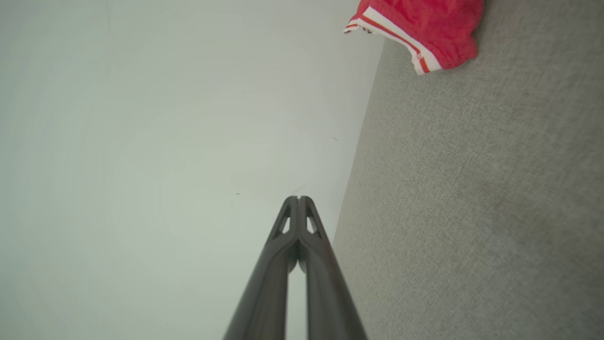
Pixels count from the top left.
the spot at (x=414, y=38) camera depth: 135 mm
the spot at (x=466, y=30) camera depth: 117 mm
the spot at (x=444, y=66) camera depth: 130 mm
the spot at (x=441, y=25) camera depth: 120 mm
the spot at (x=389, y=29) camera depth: 145 mm
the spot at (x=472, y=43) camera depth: 121 mm
